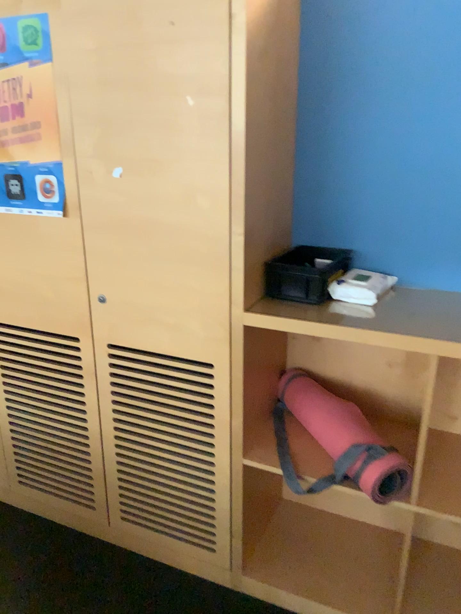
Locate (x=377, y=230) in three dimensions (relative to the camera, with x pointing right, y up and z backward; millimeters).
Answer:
(494, 235, -1714)

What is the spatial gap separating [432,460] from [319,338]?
55 centimetres

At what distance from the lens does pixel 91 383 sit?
186cm

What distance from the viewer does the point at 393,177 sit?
5.38 feet

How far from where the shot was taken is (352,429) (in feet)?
5.24

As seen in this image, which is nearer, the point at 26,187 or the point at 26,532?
the point at 26,187

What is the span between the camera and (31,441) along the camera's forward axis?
6.92ft

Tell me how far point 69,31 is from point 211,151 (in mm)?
562

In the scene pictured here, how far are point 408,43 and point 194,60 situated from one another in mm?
655

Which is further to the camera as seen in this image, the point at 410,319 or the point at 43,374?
the point at 43,374

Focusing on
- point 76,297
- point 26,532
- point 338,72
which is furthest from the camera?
point 26,532

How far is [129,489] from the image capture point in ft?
6.37

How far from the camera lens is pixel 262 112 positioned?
144 cm

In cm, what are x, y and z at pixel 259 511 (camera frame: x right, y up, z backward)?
(12, -84, -205)

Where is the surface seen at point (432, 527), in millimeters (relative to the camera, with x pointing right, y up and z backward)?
(775, -871, -1956)

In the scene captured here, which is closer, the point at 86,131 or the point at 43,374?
the point at 86,131

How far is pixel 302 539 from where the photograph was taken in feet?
6.46

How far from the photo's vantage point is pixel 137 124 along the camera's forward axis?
147 centimetres

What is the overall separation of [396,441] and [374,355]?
31 centimetres

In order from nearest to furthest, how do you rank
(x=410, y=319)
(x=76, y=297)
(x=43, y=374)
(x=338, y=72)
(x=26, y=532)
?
(x=410, y=319) → (x=338, y=72) → (x=76, y=297) → (x=43, y=374) → (x=26, y=532)

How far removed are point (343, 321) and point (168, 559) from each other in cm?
119

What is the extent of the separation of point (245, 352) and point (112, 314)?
476 millimetres

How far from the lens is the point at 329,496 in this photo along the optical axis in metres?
2.10
